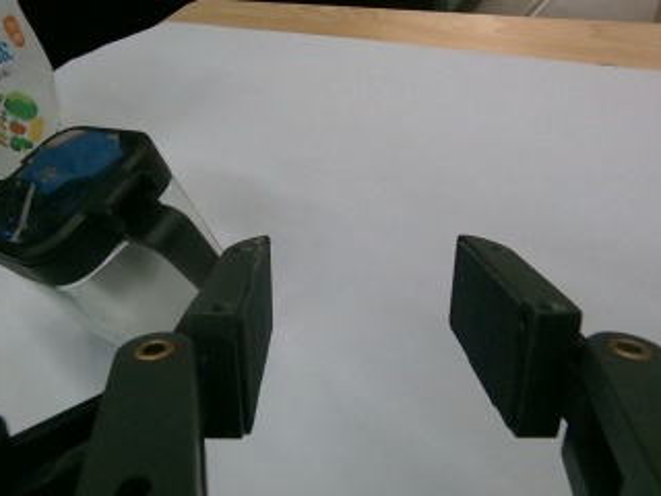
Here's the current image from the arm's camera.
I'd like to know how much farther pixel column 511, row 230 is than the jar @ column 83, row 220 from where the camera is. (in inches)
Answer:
2.2
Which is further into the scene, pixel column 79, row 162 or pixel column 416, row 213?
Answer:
pixel column 416, row 213
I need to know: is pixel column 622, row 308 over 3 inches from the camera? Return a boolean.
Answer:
true
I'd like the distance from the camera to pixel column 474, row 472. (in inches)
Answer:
6.3
